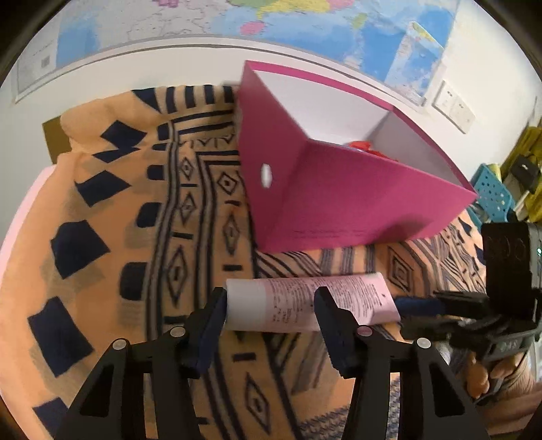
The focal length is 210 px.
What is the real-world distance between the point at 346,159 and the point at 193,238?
12.8 centimetres

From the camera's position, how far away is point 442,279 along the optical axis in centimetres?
20.8

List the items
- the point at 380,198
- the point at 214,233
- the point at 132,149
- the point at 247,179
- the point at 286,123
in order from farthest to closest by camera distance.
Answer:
the point at 132,149
the point at 247,179
the point at 214,233
the point at 380,198
the point at 286,123

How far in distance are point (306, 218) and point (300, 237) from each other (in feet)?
0.083

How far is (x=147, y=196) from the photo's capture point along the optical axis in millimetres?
179

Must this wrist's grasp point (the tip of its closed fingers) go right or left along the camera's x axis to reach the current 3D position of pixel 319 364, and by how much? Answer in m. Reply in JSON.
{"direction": "right", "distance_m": 0.034}

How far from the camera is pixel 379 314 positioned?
143 millimetres

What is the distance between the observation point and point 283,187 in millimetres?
117

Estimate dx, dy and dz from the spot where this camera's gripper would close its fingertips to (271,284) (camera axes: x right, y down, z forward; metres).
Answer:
(0.000, -0.007, -0.007)

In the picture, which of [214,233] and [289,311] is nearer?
[289,311]

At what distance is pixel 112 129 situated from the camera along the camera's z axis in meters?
0.227

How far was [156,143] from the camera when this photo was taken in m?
0.243

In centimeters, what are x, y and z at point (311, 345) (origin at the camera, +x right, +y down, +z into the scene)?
(2.9, 7.7, 13.4)

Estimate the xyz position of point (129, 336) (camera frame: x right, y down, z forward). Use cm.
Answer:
(-9.4, 6.5, 10.4)

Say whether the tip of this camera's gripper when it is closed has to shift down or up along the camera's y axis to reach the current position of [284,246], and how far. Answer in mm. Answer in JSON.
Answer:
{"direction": "up", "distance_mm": 28}

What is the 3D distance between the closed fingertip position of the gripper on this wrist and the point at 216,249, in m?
0.060

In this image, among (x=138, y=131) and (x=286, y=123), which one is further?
(x=138, y=131)

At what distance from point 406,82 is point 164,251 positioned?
0.526 meters

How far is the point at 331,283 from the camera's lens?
0.143m

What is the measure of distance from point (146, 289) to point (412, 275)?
263 mm

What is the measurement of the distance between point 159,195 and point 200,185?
0.145 ft

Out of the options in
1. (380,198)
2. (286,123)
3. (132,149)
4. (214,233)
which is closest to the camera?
(286,123)

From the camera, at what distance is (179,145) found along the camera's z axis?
0.801 feet

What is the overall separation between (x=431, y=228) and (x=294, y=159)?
245 mm

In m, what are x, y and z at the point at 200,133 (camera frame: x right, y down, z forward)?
(-0.110, -0.160, 0.277)

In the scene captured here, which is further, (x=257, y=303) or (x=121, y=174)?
(x=121, y=174)

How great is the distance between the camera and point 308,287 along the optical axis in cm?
13.2
